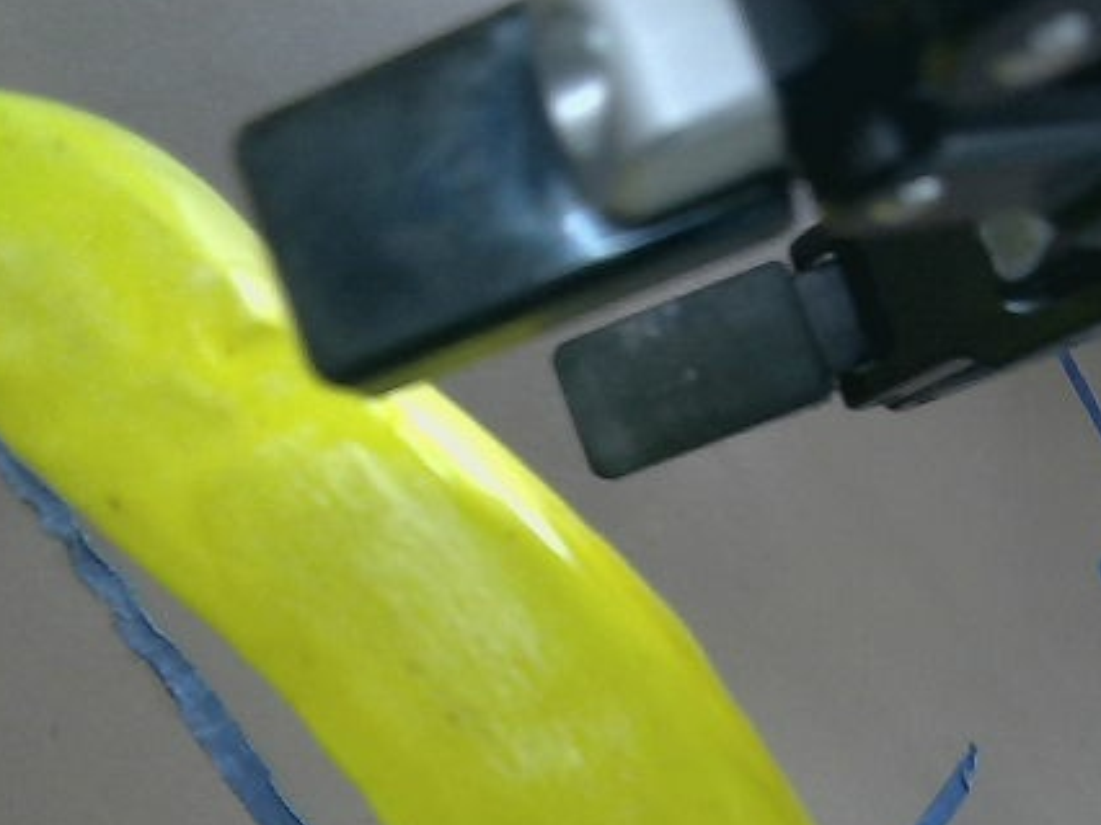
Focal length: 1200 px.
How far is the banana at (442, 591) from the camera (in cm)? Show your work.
True span ~ 3.6 cm
Edge pixels: (298, 710), (558, 497)
Span in pixels = sqrt((558 - 298)**2 + (710 - 497)**2) = 336 px
Depth = focal length * true span / span in pixels = 1200 * 3.6 / 336 = 12.9 cm
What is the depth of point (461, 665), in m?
0.126
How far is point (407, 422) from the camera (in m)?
0.129
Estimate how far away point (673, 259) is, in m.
0.101
